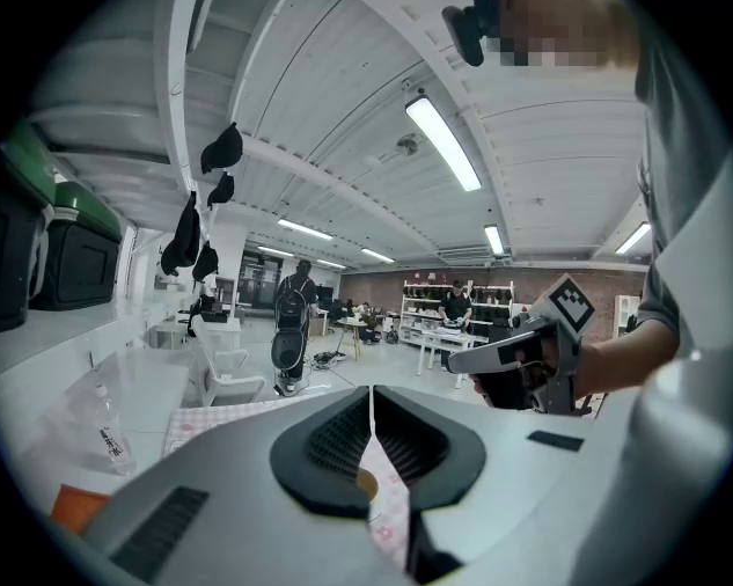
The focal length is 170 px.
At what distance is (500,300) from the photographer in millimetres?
3404

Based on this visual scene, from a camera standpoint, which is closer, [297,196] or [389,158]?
[389,158]

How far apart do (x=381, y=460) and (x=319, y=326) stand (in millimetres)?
4540

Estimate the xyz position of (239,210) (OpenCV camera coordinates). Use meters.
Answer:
(-2.818, -1.861, 3.194)

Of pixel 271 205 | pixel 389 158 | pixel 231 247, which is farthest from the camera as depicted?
pixel 231 247

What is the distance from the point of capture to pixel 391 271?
5.324m

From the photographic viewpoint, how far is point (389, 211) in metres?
3.145

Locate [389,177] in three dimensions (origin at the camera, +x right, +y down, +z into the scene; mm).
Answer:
(330, -1657, 2251)

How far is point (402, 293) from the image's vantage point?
517.8cm

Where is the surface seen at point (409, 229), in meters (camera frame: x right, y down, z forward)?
(0.919, -1.364, 3.602)

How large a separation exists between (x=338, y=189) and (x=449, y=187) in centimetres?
162.9

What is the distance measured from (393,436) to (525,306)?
4541 mm

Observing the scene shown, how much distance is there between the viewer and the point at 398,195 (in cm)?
263.6

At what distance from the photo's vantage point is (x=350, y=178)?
7.809 ft

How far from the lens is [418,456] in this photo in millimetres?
60

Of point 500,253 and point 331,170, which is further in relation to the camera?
point 500,253

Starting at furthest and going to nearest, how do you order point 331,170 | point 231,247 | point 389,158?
point 231,247 > point 331,170 > point 389,158

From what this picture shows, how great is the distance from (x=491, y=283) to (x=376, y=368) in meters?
3.416

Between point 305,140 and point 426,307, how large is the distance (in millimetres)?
4461

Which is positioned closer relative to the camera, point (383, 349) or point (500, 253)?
point (500, 253)

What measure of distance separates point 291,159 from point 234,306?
397.5cm

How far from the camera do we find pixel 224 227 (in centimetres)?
374.4

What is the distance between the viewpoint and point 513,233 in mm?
2667
